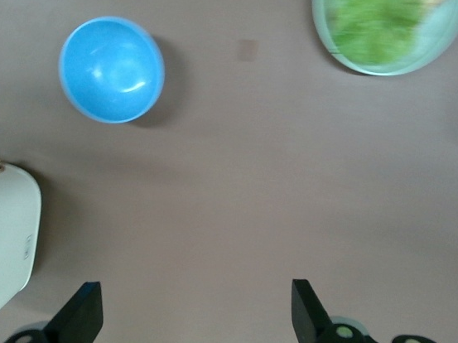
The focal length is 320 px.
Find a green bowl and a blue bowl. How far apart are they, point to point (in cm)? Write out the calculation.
Green bowl: at (441, 26), depth ≈ 43.5 cm
Blue bowl: at (112, 66), depth ≈ 46.5 cm
Difference in the image plane ≈ 46.2 cm
Depth difference = 46.5 - 43.5 = 3.0 cm
Distance = √(difference in the image plane² + depth difference²) = √(46.2² + 3.0²) = 46.3 cm
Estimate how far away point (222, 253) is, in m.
0.545
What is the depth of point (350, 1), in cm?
41.2
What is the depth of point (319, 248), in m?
0.539
